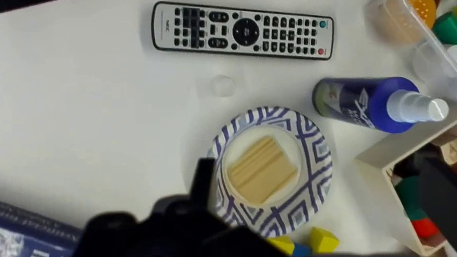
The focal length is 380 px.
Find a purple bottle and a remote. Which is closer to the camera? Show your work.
Purple bottle: pixel (381, 104), depth ≈ 33.5 cm
Remote: pixel (197, 28), depth ≈ 41.0 cm
Comparison: 33.5 < 41.0
Answer: purple bottle
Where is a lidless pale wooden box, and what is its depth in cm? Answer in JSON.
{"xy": [377, 160], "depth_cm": 45.1}
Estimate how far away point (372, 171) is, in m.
0.454
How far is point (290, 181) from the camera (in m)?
0.464
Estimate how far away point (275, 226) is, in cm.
43.6
